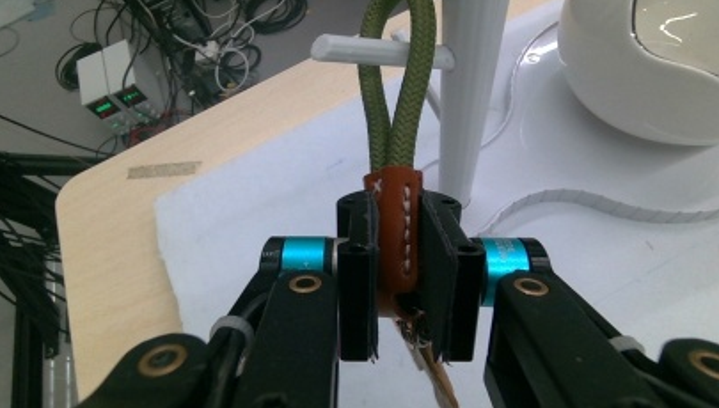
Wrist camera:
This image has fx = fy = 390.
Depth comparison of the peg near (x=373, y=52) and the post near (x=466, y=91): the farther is the post.
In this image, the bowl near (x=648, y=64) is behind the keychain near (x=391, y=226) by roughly 0.081 meters.
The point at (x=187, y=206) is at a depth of 0.287 meters.
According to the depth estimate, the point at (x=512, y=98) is 0.264 meters from the camera.
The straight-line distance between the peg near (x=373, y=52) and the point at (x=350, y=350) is 0.070 meters.
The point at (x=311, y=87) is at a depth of 0.338 meters.
